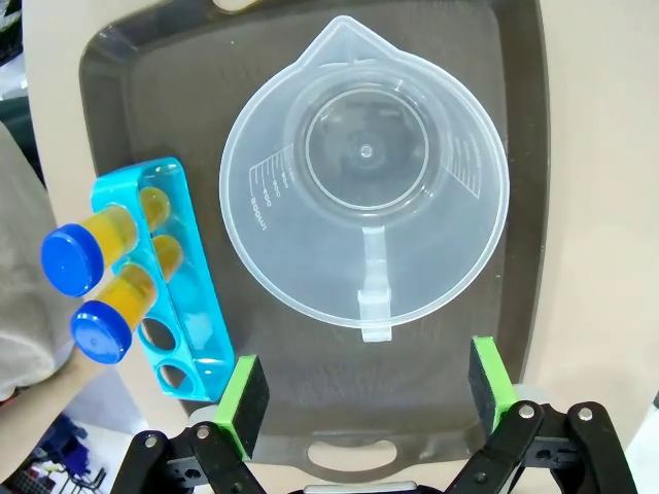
which of pixel (349,450) and the dark tray near (519,154) does the camera see from farther away
Answer in a sentence.
Answer: Of pixel (349,450) and the dark tray near (519,154), the one farther from the camera is pixel (349,450).
From this vantage point, how far off is pixel (114,225)? Answer in a sentence.
Answer: The distance from the camera to pixel (114,225) is 17.8 centimeters.
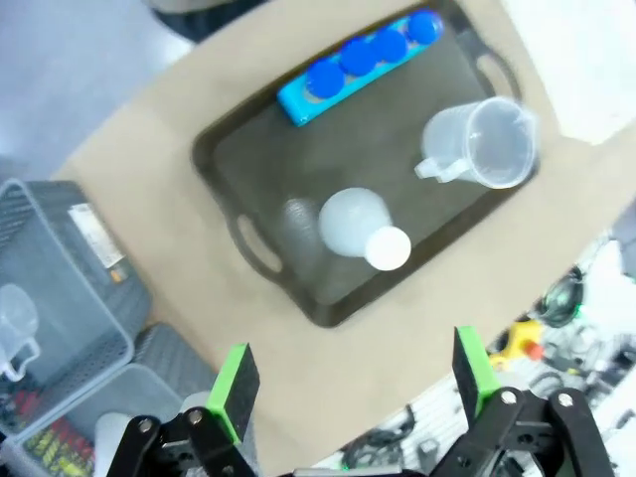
which of pixel (579,321) and pixel (387,167) does the camera see from farther away
Answer in a sentence.
Answer: Of pixel (579,321) and pixel (387,167), the one farther from the camera is pixel (579,321).
From this vantage point, how far off is the flask near (358,225)? Answer in a sentence.
Answer: The distance from the camera to the flask near (358,225) is 35.1 centimeters.
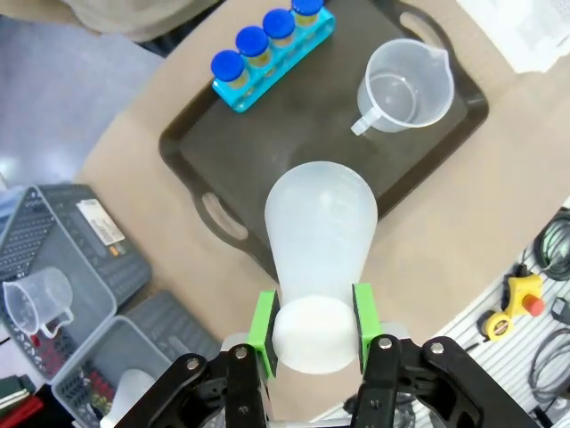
which of pixel (535,196) and the flask near (320,236) does the camera see from farther away
Answer in a sentence.
Answer: Of pixel (535,196) and the flask near (320,236), the one farther from the camera is pixel (535,196).
From this vantage point, how far off is pixel (500,400)? Answer in a sentence.
Answer: The distance from the camera to pixel (500,400) is 6.6 centimeters.
